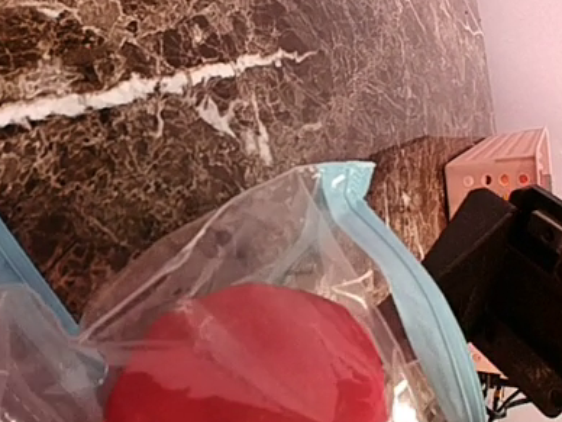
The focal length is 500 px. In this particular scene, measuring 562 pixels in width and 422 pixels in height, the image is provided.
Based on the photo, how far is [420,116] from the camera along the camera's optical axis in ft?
1.20

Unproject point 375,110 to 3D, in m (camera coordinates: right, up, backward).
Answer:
(0.057, 0.059, -0.289)

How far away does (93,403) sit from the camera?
0.09 m

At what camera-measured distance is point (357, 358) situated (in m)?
0.10

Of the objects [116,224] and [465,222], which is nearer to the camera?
[116,224]

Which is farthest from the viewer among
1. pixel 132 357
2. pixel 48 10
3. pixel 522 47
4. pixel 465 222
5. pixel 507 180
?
pixel 522 47

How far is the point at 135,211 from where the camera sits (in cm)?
13.7

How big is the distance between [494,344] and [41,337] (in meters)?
0.16

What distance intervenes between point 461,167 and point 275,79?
0.818 feet

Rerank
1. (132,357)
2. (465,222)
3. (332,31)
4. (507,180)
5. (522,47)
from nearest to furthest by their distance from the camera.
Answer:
1. (132,357)
2. (465,222)
3. (332,31)
4. (507,180)
5. (522,47)

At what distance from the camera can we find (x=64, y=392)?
0.296ft

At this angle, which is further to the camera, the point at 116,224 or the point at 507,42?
the point at 507,42

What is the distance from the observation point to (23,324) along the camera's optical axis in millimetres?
99

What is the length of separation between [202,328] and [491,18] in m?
0.84

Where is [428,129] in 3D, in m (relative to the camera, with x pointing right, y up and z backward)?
(0.117, 0.064, -0.381)

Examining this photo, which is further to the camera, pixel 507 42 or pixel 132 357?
pixel 507 42

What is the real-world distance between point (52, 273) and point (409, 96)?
293 mm

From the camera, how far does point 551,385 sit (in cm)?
15.8

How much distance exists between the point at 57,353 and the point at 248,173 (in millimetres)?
102

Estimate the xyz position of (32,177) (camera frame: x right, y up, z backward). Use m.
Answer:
(-0.060, 0.009, -0.109)

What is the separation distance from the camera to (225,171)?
0.562ft

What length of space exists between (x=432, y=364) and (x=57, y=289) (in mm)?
96

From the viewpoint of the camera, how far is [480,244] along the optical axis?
0.514ft
